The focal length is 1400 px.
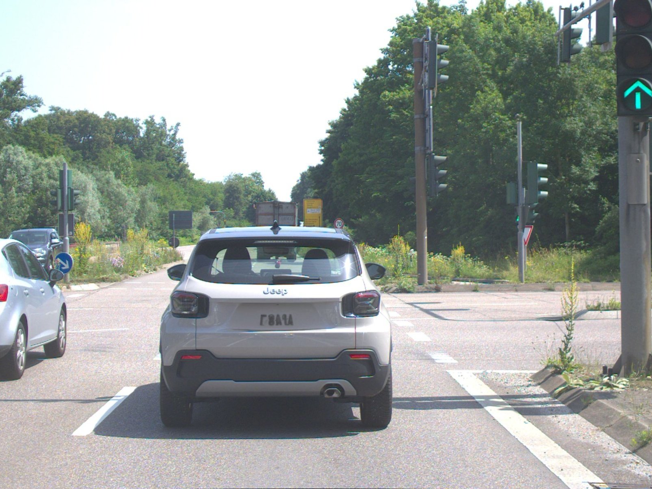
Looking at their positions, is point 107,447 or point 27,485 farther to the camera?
point 107,447

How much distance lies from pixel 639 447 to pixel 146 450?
11.2ft

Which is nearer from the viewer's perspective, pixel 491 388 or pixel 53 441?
pixel 53 441

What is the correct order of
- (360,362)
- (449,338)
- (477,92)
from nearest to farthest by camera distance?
(360,362), (449,338), (477,92)

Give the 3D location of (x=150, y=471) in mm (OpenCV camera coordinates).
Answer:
(-1111, 1422, 8805)

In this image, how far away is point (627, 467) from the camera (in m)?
9.25

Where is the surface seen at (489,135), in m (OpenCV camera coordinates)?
(7.48, -4.95, 64.03)

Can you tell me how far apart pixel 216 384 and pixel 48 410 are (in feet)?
8.19

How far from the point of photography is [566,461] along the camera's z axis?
30.7 feet

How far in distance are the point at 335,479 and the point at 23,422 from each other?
346 cm

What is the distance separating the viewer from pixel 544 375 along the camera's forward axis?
1457cm

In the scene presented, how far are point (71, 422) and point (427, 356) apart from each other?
6638 mm

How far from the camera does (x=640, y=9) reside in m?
23.7

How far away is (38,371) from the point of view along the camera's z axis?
14746 millimetres

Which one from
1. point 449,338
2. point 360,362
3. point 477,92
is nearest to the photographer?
point 360,362

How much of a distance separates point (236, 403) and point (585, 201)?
5273 cm

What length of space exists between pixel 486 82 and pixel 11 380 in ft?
177

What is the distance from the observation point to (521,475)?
8731 millimetres

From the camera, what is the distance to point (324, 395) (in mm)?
9840

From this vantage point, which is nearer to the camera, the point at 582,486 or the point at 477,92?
the point at 582,486

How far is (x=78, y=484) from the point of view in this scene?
8292 mm

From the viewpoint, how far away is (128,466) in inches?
351

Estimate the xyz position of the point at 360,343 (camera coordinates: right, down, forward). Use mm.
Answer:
(239, 690, 9848)
